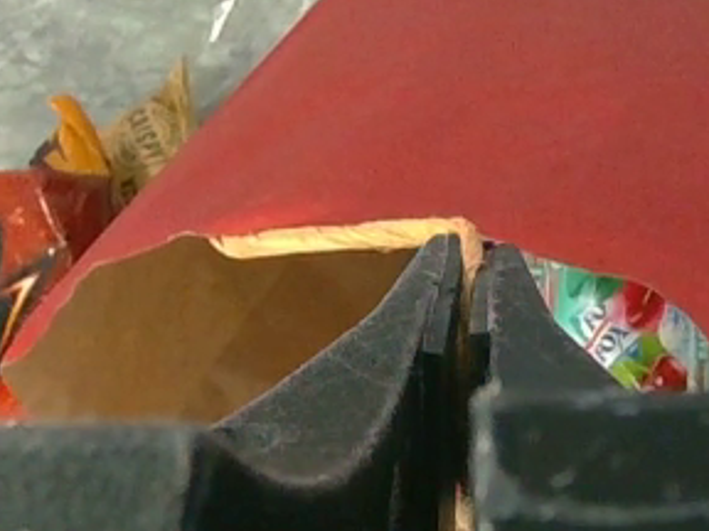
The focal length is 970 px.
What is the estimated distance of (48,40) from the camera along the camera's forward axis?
2.186ft

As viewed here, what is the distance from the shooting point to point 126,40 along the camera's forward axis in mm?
633

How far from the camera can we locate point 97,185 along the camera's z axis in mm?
498

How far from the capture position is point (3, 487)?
0.117ft

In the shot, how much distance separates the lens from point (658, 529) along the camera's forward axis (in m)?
0.032
